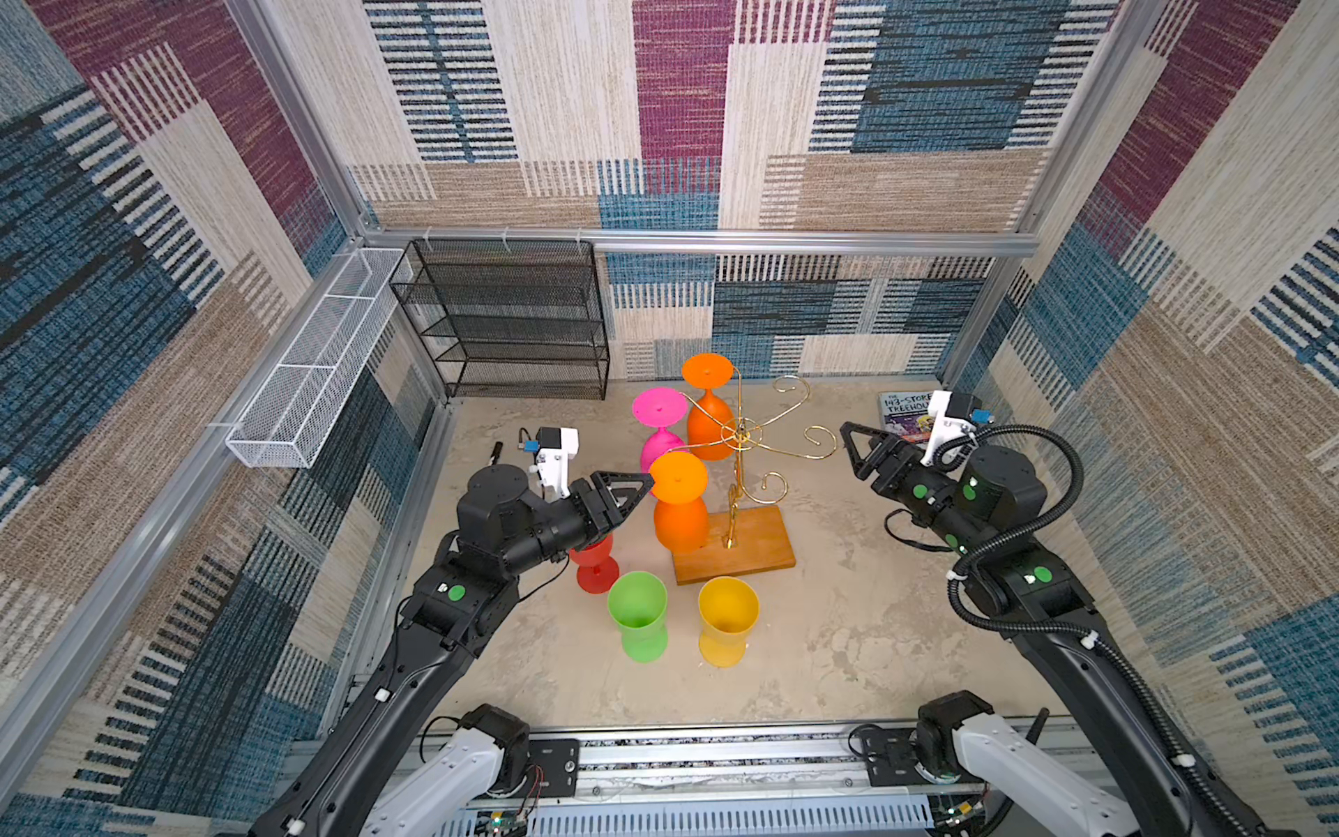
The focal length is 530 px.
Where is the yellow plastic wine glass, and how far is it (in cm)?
(729, 606), 79.2 cm
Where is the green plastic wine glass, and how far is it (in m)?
(638, 600), 0.793 m
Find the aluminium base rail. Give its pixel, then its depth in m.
(785, 782), 0.741 m
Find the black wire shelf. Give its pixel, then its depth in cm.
(500, 319), 112.5 cm
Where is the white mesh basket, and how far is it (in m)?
(289, 416), 0.720 m
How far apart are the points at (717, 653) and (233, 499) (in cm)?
71.3
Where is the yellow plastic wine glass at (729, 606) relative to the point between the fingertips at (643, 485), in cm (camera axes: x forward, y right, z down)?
12.3, 12.1, 19.3
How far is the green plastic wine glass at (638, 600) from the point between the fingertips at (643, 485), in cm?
22.3
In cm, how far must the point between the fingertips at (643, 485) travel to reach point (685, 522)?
10.7
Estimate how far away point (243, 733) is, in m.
0.69
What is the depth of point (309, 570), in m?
0.82
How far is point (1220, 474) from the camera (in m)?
0.65
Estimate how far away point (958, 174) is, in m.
0.91
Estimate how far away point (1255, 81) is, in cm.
59.8
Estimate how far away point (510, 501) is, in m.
0.50
